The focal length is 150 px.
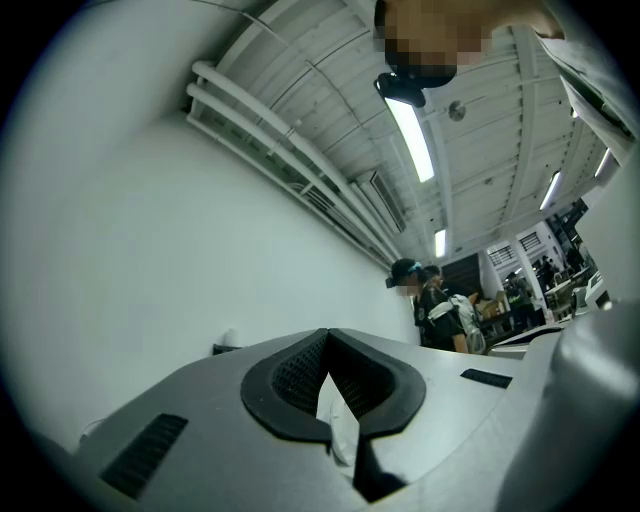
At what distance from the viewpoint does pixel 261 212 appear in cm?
115.8

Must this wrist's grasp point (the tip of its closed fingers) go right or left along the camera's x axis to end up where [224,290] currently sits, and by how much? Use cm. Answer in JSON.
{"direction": "left", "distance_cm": 54.1}

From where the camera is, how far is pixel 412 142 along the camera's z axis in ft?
3.55

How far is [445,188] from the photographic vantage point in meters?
1.62

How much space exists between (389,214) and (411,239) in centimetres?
129.6

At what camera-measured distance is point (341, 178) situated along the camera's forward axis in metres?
1.45

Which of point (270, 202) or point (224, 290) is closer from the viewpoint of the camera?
point (224, 290)

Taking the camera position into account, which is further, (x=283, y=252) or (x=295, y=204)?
(x=295, y=204)

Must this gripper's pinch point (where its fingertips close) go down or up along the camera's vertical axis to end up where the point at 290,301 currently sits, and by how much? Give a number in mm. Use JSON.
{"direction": "down", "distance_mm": 287}

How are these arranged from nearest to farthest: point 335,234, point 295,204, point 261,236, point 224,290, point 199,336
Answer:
point 199,336 → point 224,290 → point 261,236 → point 295,204 → point 335,234

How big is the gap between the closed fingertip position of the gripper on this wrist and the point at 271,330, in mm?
914

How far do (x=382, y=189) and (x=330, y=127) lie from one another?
35.55 inches

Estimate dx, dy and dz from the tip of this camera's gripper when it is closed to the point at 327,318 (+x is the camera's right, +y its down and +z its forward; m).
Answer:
(0.044, 0.520, 1.189)

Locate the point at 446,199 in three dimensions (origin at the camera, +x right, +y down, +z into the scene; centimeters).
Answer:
(183.4, -81.7, 178.2)

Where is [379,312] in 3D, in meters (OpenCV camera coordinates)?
(0.934, 0.934, 2.276)

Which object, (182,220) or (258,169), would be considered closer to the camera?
(182,220)

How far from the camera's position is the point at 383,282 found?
2975 mm

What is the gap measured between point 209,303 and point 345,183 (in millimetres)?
1537

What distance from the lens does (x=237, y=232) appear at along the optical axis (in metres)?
0.93

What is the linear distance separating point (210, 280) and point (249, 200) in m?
0.70

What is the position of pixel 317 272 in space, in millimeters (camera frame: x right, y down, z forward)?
(-41, 169, 1438)

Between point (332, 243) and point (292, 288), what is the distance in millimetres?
922

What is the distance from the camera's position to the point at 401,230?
2.26 meters

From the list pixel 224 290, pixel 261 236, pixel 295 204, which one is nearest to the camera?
pixel 224 290

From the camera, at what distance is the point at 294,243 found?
1340mm

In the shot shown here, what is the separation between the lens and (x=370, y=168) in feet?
5.28

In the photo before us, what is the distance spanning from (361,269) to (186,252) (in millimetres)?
2152
